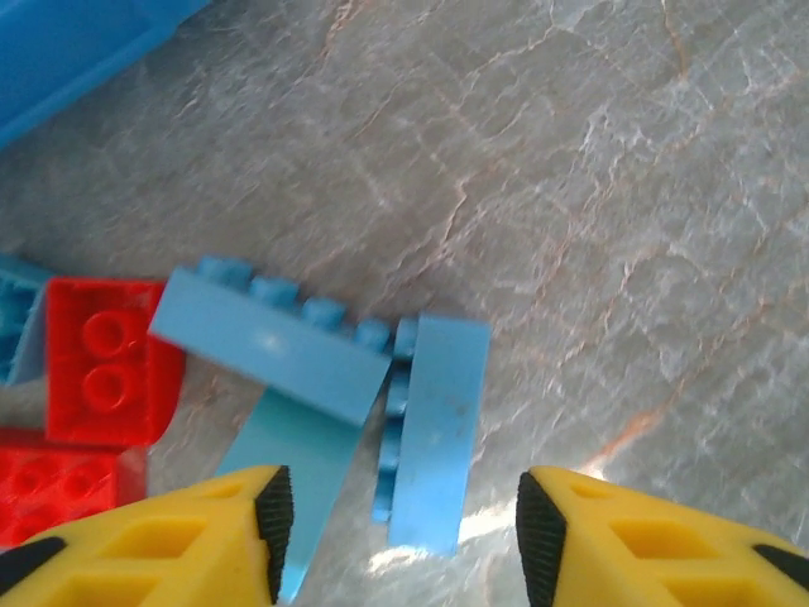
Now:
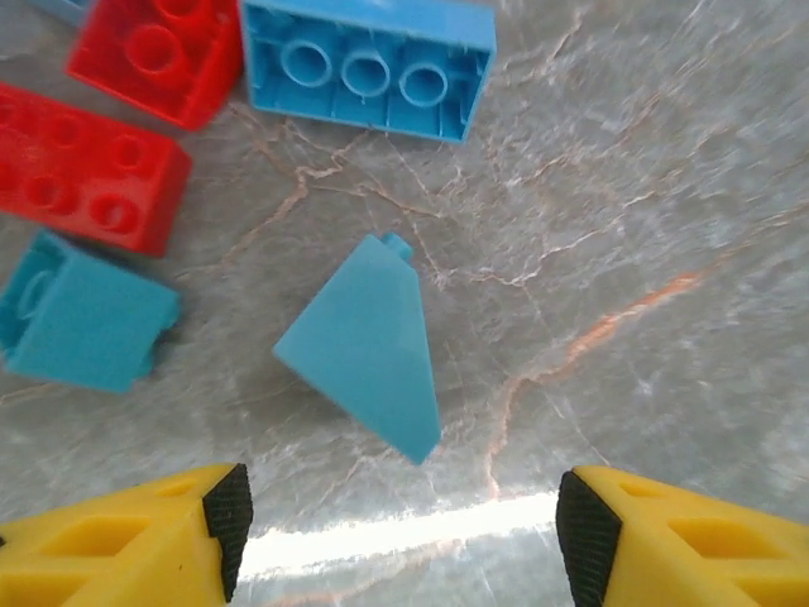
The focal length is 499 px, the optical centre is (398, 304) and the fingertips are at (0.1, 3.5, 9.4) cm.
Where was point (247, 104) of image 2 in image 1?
[203, 378]
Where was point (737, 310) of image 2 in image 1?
[710, 436]
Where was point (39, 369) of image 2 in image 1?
out of view
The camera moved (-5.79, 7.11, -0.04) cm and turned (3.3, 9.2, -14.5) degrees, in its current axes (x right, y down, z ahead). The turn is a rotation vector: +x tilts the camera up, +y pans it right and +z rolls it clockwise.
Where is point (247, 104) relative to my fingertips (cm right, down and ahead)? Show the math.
Match in image 1: (203, 378)
Lens distortion: small
Without the rotation = (203, 378) rotated by (-3.3, -9.2, 14.5) degrees = (85, 348)
Parallax in y = 348 - 104 = 244 px
Pixels from centre = 348 - 304 = 44 px
Depth = (focal length * move down - pixels from centre * move ahead) / parallax = (499 * 7.11 - 44 * (-0.04)) / 244 = (3547.89 - (-1.76)) / 244 = 3549.65 / 244 = 14.5 cm
Right of the camera = (x - centre x) * depth / focal length = (247 - 398) * 14.5 / 499 = -4.4 cm
Down from the camera = (y - centre y) * depth / focal length = (104 - 304) * 14.5 / 499 = -5.8 cm
Offset = (right, down, depth) - fingertips = (-4.4, -5.8, 14.5) - (0.1, 3.5, 9.4) = (-4.5, -9.3, 5.1) cm
Between the fingers? no
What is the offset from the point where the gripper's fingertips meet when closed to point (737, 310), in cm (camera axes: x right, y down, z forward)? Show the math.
Match in image 1: (710, 436)
Lens distortion: small
Without the rotation = (710, 436) rotated by (-3.3, -9.2, 14.5) degrees = (571, 516)
Parallax in y = 516 - 310 = 206 px
Pixels from centre = 516 - 304 = 212 px
Depth = (focal length * move down - pixels from centre * move ahead) / parallax = (499 * 7.11 - 212 * (-0.04)) / 206 = (3547.89 - (-8.48)) / 206 = 3556.37 / 206 = 17.3 cm
Right of the camera = (x - centre x) * depth / focal length = (737 - 398) * 17.3 / 499 = 11.8 cm
Down from the camera = (y - centre y) * depth / focal length = (310 - 304) * 17.3 / 499 = 0.2 cm
Offset = (right, down, depth) - fingertips = (11.8, 0.2, 17.3) - (0.1, 3.5, 9.4) = (11.7, -3.3, 7.9) cm
Between the fingers? no
